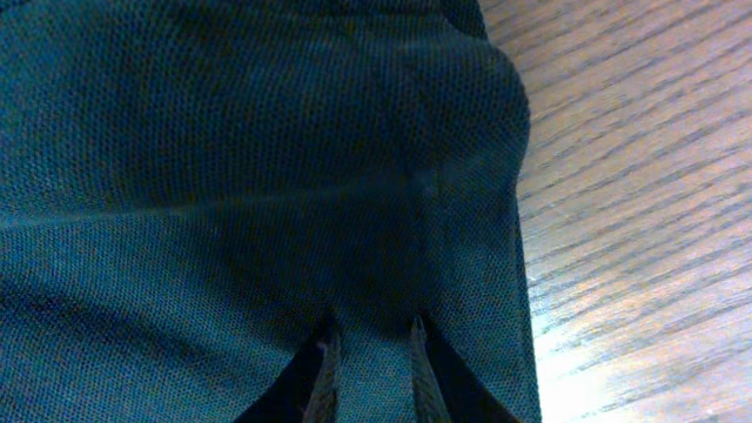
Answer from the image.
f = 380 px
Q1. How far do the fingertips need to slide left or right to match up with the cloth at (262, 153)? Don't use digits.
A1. left by two centimetres

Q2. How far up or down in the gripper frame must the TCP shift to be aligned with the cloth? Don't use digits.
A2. up by five centimetres

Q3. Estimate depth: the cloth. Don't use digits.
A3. eight centimetres

